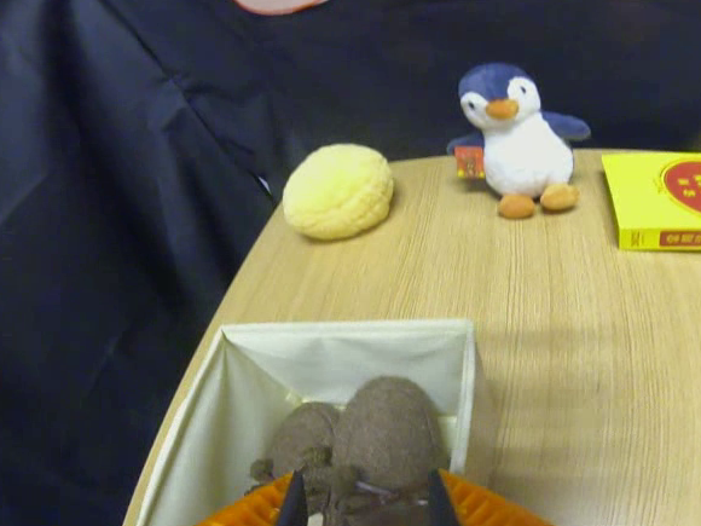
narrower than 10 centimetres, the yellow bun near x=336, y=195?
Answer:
no
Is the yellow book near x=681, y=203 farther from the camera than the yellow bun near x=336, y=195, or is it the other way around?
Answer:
the yellow bun
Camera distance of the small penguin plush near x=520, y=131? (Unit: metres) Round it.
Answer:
~0.41 metres
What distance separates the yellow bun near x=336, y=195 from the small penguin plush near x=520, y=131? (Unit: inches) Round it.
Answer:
~10 inches
